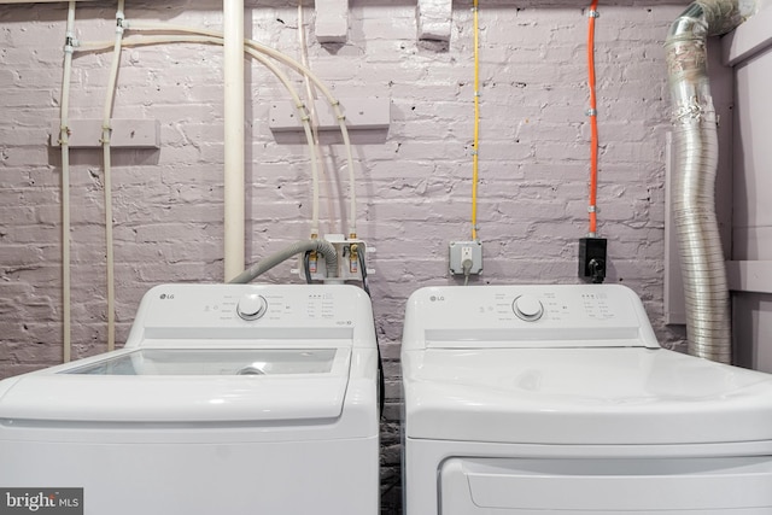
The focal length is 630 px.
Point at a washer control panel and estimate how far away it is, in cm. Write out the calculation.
Location: (253, 306)
Edge pixels: (140, 306), (369, 304)
Apparent size = √((369 − 140)² + (306 − 304)²) = 229 px
Real size ≈ 61.0 cm
Distance = focal length × real size ÷ apparent size = 630 × 61.0 ÷ 229 = 167.8 cm
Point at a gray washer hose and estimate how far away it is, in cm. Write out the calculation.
Location: (286, 256)
Edge pixels: (228, 281), (334, 247)
Apparent size = √((334 − 228)² + (281 − 247)²) = 111 px
Real size ≈ 32.3 cm
Distance = focal length × real size ÷ apparent size = 630 × 32.3 ÷ 111 = 183.3 cm
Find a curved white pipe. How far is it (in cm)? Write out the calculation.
Location: (220, 41)
Edge pixels: (82, 44), (309, 118)
Apparent size = √((309 − 82)² + (118 − 44)²) = 239 px
Real size ≈ 75.3 cm
Distance = focal length × real size ÷ apparent size = 630 × 75.3 ÷ 239 = 198.5 cm
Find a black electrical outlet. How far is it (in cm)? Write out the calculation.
Location: (592, 259)
Edge pixels: (591, 238), (592, 281)
Apparent size = √((592 − 591)² + (281 − 238)²) = 43 px
Real size ≈ 13.2 cm
Distance = focal length × real size ÷ apparent size = 630 × 13.2 ÷ 43 = 193.4 cm
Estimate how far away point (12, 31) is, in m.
2.035
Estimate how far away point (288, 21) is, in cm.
200.9
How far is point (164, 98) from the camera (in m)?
2.013
